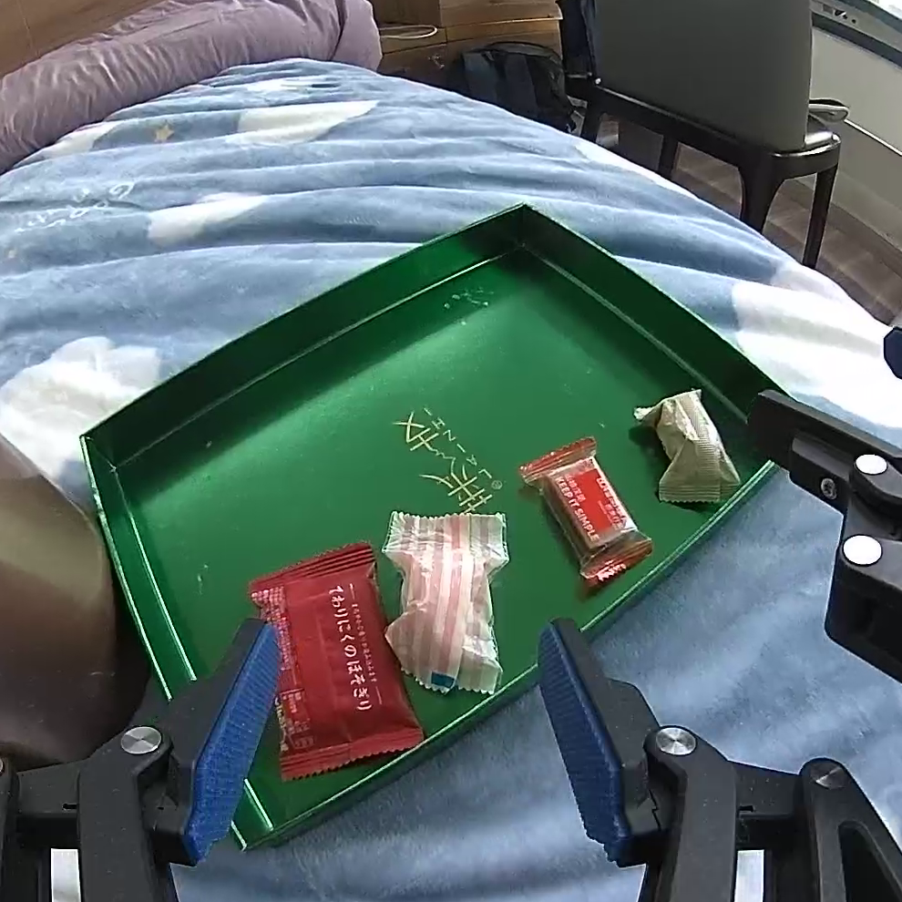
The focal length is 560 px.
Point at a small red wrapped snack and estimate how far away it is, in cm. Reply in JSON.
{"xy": [589, 507], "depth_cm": 21.9}
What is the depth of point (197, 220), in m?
0.406
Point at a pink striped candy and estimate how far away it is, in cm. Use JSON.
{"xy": [447, 598], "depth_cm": 19.9}
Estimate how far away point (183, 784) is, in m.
0.069
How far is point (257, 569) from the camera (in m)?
0.241
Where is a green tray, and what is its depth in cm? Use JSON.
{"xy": [311, 384], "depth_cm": 29.5}
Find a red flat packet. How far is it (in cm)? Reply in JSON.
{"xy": [343, 671], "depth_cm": 20.3}
